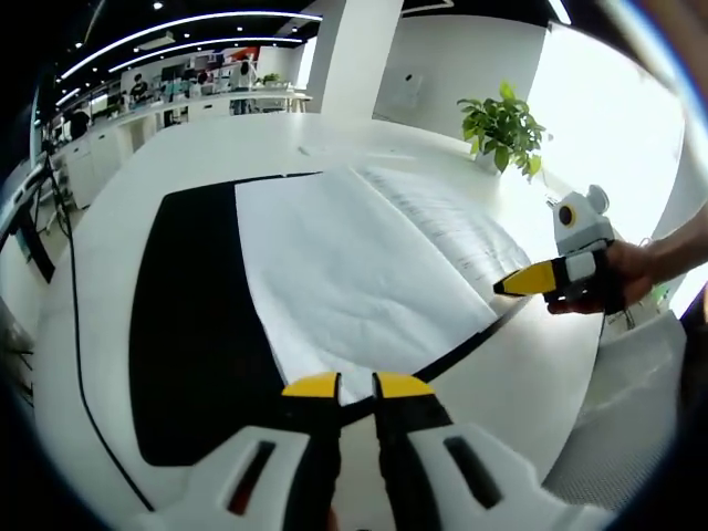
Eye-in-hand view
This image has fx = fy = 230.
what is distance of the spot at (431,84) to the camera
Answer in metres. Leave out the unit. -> 2.240
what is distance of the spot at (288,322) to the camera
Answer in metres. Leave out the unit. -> 0.153
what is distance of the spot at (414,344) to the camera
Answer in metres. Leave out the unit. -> 0.158
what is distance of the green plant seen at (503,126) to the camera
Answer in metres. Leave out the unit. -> 0.597
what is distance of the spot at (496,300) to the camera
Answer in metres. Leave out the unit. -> 0.201
